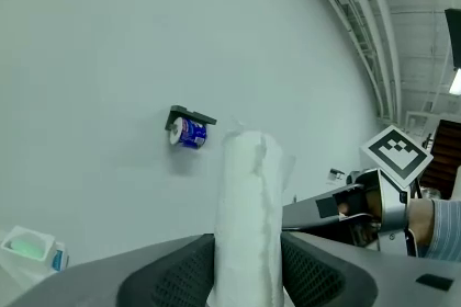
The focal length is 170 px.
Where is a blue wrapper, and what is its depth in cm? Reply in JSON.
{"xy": [188, 132], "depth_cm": 55.1}
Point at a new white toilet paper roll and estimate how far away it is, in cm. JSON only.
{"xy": [246, 223], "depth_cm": 9.1}
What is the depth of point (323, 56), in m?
1.200
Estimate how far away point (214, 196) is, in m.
0.832
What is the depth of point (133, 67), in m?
0.488
